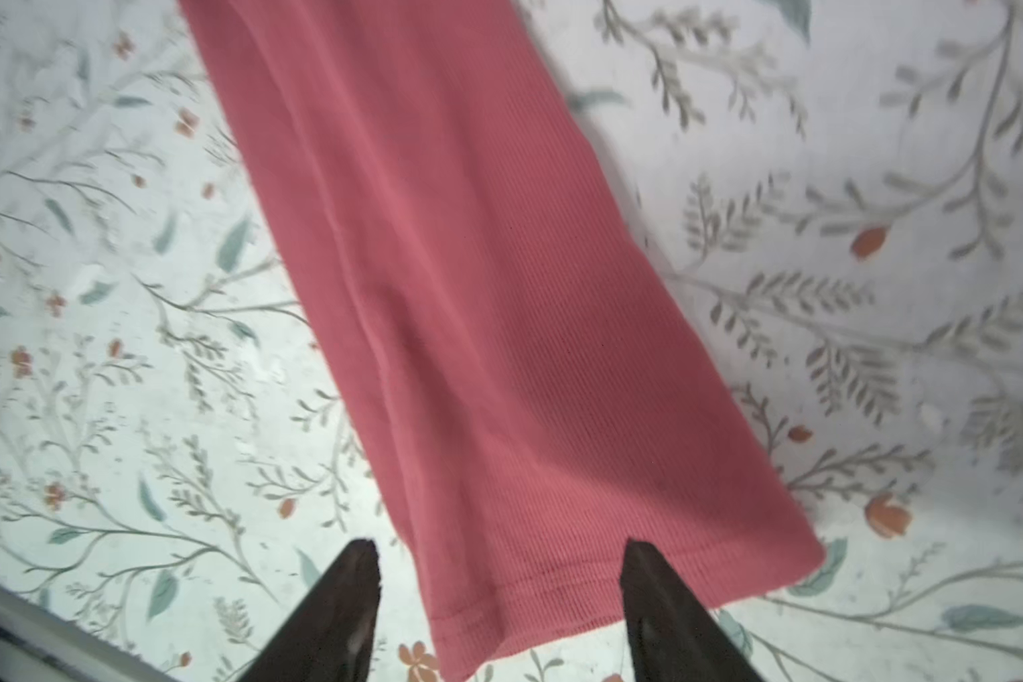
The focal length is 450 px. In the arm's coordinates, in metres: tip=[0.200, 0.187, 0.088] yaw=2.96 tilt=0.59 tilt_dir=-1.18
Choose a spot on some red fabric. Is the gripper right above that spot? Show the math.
Red fabric: at (547, 417)
Going straight down, the gripper lands at: (562, 466)
Error right in the image ≈ -0.005 m
Error up in the image ≈ 0.016 m
Image right, in the arm's axes = (cos(yaw), sin(yaw)) = (cos(2.96), sin(2.96)) = (-0.984, 0.181)
Image up, in the arm's axes = (-sin(yaw), cos(yaw)) = (-0.181, -0.984)
Move = error right * image right + error up * image up = -0.005 * (-0.984, 0.181) + 0.016 * (-0.181, -0.984) = (0.002, -0.017) m
Goal = tip + move = (0.200, 0.187) + (0.002, -0.017) = (0.202, 0.170) m
Length of the move = sqrt(0.002^2 + (-0.017)^2) = 0.017 m
Lined up (within 0.02 m)? 0.017 < 0.02, so yes
